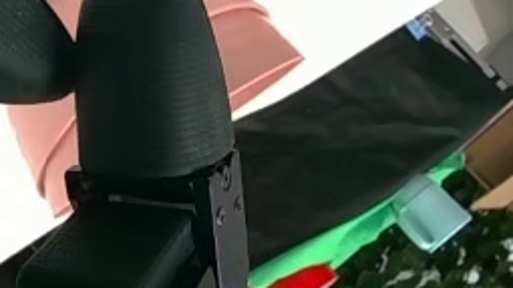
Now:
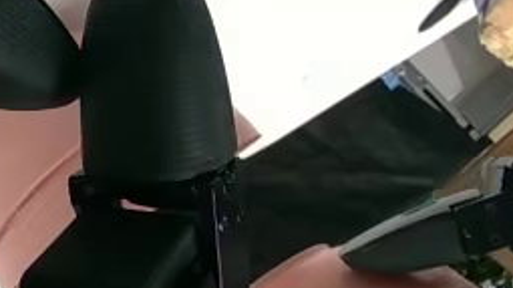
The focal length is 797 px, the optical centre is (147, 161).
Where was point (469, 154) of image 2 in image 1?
[497, 104]
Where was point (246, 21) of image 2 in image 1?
out of view
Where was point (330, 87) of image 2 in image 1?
[360, 32]
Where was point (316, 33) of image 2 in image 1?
out of view
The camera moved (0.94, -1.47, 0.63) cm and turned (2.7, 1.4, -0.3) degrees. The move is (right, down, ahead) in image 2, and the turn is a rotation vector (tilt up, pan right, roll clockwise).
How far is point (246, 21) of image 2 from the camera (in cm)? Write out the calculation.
Same point in image 1: out of view, so can't triangulate
Estimated depth ≈ 46.5 cm
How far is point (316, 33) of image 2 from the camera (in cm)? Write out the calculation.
Same point in image 1: out of view, so can't triangulate
Estimated depth ≈ 57.2 cm
